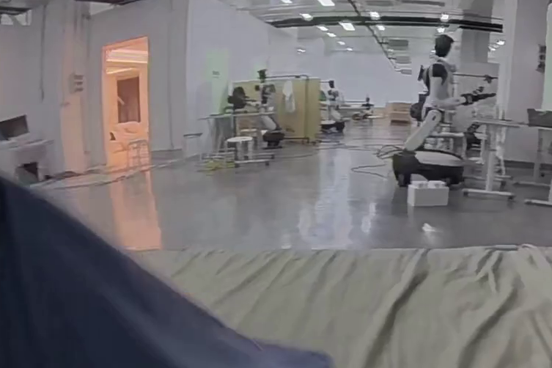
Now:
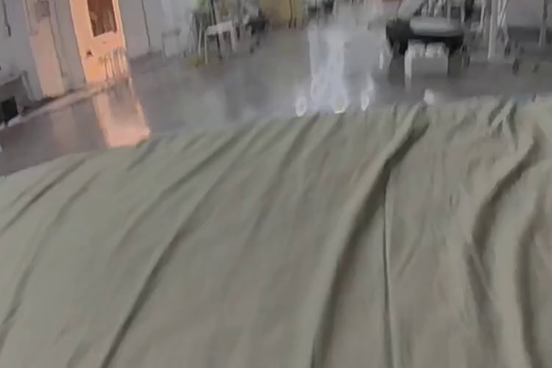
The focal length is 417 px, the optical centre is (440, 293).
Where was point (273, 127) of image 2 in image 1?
[298, 261]
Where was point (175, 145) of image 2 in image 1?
[212, 263]
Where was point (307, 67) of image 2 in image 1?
[316, 186]
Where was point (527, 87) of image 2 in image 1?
[519, 222]
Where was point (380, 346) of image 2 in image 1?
out of view
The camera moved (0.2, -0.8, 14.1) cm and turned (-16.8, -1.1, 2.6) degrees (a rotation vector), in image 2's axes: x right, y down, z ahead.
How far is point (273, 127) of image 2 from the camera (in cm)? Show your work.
Match in image 1: (298, 261)
Lens distortion: too large to triangulate
Depth by eye ≈ 65.0 cm
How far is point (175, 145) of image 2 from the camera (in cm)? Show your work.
Match in image 1: (212, 263)
Lens distortion: too large to triangulate
Depth by eye ≈ 62.6 cm
